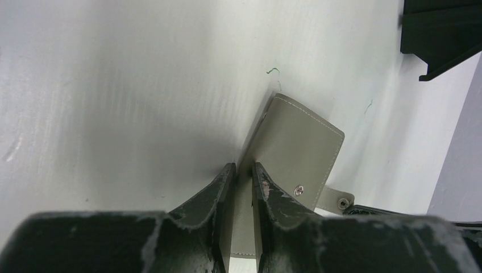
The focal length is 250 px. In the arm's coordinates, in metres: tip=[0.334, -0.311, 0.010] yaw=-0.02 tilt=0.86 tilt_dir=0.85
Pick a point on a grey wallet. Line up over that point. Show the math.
Grey wallet: at (296, 141)
Where the gripper would land: (240, 167)
Gap right in the image ≈ 0.040 m
Gap up in the image ≈ 0.011 m
Image right, in the arm's axes = (cos(yaw), sin(yaw)) = (cos(-0.02), sin(-0.02)) = (1.000, -0.020)
Image up, in the arm's axes = (-sin(yaw), cos(yaw)) = (0.020, 1.000)
Move = gap right · image right + gap up · image up = 0.040 · (1.000, -0.020) + 0.011 · (0.020, 1.000) = (0.040, 0.010) m
Target = tip + move = (0.334, -0.311) + (0.040, 0.010) = (0.374, -0.301) m
Distance to move = √(0.040² + 0.010²) = 0.041 m
Lined up already (within 0.02 m)? 0.041 ≥ 0.02, so no
